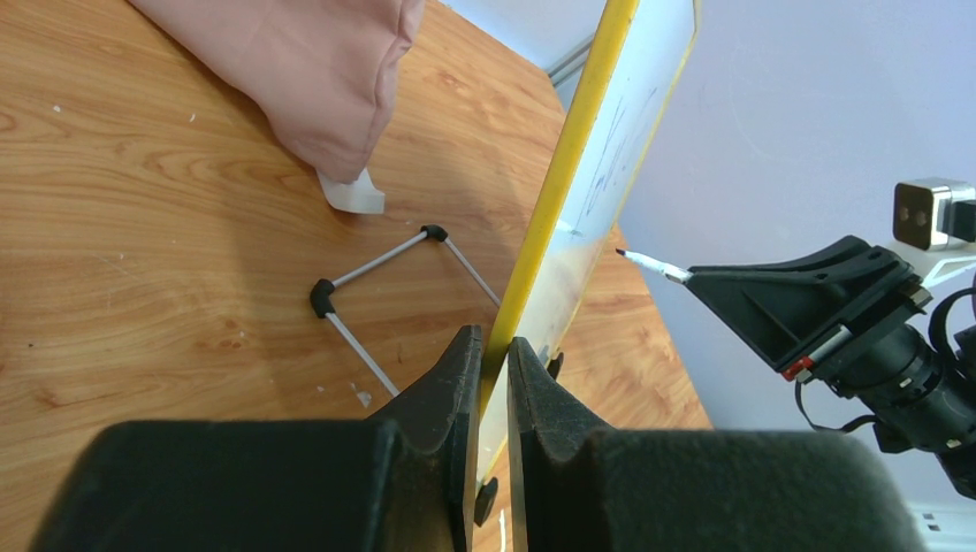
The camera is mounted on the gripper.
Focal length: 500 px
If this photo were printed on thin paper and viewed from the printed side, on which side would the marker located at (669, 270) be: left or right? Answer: right
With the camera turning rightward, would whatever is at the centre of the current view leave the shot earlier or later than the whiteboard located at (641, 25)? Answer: earlier
